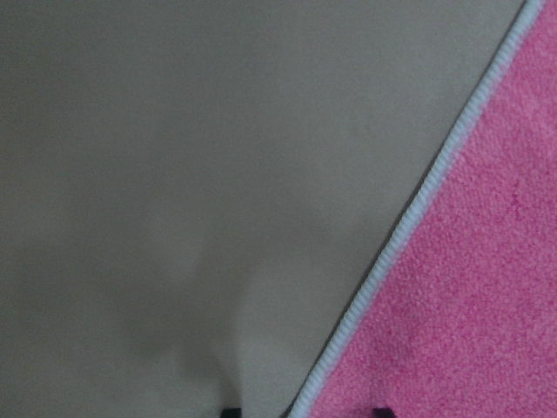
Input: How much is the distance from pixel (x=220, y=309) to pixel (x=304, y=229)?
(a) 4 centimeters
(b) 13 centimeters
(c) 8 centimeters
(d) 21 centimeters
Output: a
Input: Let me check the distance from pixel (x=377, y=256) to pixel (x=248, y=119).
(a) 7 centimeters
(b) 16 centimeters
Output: a
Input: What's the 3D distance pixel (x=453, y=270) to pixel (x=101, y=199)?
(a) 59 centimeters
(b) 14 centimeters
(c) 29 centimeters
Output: b
